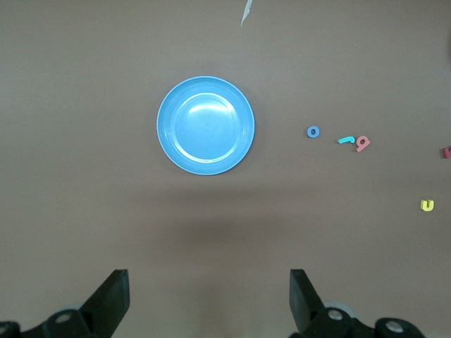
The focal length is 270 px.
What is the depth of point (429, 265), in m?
0.625
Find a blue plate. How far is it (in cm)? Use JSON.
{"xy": [206, 116], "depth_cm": 56.7}
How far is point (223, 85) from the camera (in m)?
0.545
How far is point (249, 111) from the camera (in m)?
0.547
